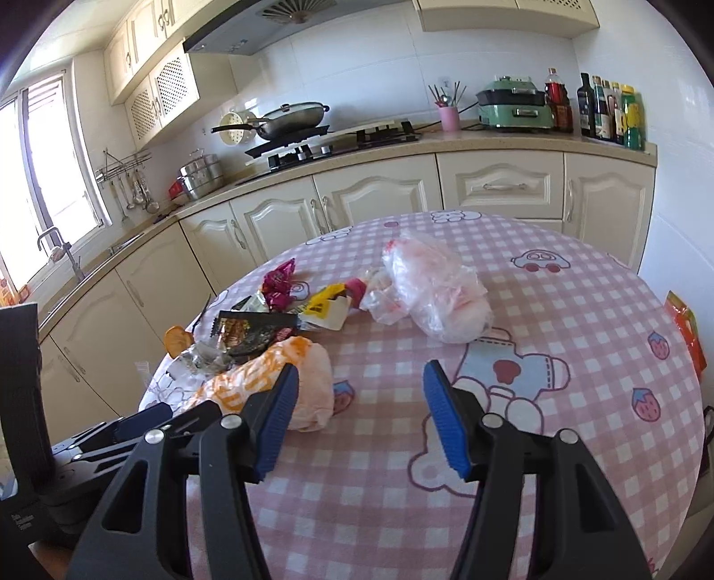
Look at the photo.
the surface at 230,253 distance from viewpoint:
46.2 in
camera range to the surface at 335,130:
48.0 in
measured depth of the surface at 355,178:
32.0 in
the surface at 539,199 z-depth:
26.3 in
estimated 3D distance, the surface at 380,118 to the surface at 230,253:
38.1 in
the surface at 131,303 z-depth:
35.3 in
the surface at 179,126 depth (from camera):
48.9 in
